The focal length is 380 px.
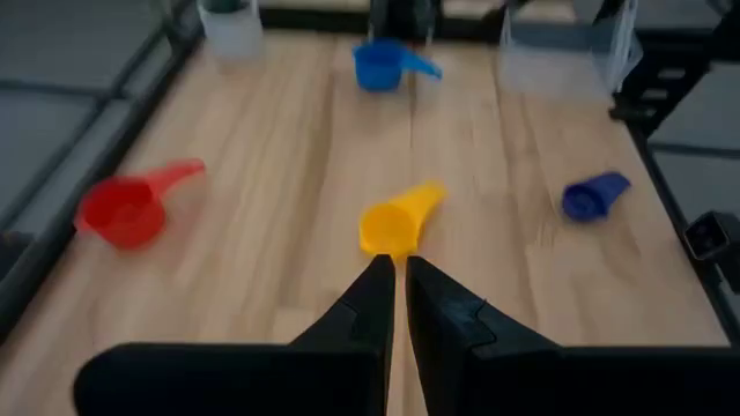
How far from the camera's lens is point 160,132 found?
532mm

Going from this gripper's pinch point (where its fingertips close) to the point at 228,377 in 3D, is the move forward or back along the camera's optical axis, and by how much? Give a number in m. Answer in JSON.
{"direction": "back", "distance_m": 0.074}

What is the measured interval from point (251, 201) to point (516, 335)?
44.2 cm

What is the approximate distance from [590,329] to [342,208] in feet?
0.996

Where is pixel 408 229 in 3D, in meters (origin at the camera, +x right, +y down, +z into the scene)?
(0.040, 0.020, 0.418)

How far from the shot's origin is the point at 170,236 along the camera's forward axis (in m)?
0.434

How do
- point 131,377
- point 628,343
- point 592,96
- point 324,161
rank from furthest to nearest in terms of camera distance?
point 592,96 > point 324,161 > point 628,343 > point 131,377

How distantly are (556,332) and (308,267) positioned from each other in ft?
0.891

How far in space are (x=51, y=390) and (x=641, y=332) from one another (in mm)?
576

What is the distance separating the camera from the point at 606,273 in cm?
42.6

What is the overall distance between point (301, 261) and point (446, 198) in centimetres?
20.0

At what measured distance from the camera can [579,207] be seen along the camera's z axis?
1.510 ft

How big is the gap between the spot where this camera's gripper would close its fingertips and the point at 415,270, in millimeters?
14

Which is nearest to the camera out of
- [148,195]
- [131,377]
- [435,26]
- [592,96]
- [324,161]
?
[131,377]

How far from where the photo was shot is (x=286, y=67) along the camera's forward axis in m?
0.633

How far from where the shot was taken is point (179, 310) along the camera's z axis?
0.384 metres

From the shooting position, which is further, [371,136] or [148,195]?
[371,136]

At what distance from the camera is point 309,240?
1.436ft

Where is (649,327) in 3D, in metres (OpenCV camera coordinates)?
(0.292, 0.122, 0.390)

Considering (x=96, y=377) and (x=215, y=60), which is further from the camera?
(x=215, y=60)

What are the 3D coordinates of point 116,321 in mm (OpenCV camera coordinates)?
(-259, 111, 375)

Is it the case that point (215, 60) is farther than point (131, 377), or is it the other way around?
point (215, 60)

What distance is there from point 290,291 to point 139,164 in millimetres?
285

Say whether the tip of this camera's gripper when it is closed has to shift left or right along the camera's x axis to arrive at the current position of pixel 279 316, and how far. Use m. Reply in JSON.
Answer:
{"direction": "left", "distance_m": 0.106}

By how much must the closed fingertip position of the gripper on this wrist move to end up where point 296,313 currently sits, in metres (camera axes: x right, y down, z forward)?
(-0.088, 0.086, 0.277)

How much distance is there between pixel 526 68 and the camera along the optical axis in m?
0.656

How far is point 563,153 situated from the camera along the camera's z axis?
536mm
